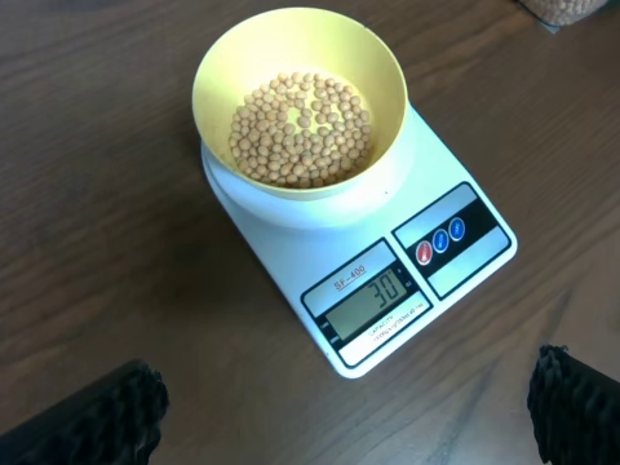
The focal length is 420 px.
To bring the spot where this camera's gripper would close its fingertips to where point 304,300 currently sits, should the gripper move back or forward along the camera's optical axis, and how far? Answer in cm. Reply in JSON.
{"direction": "forward", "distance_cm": 16.6}

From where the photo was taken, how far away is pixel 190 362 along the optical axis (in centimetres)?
26.9

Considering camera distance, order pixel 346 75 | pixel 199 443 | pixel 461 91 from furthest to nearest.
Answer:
pixel 461 91
pixel 346 75
pixel 199 443

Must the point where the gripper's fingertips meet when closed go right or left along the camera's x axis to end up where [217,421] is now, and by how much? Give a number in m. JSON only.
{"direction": "left", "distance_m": 0.063}

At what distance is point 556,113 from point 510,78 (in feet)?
0.155

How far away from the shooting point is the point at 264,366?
267 millimetres

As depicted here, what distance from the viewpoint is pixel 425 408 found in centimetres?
25.7

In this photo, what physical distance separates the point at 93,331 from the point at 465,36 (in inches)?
14.34

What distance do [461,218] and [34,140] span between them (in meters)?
0.311

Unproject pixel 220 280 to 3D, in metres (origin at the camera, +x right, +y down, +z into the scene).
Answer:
(-0.059, 0.032, 0.285)

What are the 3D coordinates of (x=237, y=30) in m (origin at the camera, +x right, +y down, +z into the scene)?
(-0.042, -0.117, 0.247)

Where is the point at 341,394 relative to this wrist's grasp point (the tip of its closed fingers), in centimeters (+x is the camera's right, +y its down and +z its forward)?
(1.2, 6.7, 16.6)

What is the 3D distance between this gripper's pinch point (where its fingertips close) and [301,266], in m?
0.172

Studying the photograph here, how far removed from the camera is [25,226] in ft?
0.983

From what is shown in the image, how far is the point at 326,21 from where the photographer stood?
252 mm

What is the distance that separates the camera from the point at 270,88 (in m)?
0.280

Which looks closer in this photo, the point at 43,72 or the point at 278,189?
the point at 278,189

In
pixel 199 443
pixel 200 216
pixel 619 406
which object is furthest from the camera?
pixel 200 216

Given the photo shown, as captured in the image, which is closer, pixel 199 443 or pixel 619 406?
pixel 619 406

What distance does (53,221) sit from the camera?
0.987 ft

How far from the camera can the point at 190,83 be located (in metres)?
0.336

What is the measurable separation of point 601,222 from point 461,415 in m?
0.178

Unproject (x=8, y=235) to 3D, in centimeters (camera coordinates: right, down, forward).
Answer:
(-20.1, 0.2, 29.8)

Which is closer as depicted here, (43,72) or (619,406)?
(619,406)

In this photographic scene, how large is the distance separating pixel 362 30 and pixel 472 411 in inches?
9.59

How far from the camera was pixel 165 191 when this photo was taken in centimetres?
30.7

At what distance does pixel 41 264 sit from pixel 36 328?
0.042 m
